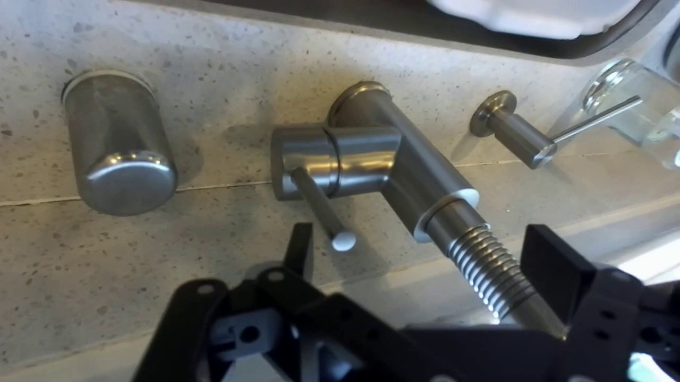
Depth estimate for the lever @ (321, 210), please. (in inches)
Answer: That's 6.9 in.
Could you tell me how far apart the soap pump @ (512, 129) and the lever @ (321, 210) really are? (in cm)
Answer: About 25.9 cm.
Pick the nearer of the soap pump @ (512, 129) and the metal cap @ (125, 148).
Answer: the metal cap
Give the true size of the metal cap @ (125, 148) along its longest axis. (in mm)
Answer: Approximately 77 mm.
